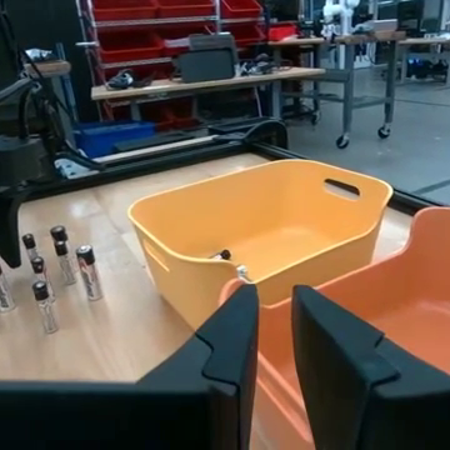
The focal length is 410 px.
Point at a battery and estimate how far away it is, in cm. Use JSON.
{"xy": [86, 258], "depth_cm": 34.4}
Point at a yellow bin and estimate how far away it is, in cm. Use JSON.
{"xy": [289, 213], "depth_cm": 44.0}
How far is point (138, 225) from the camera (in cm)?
30.5
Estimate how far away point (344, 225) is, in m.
0.392
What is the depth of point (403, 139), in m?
3.763
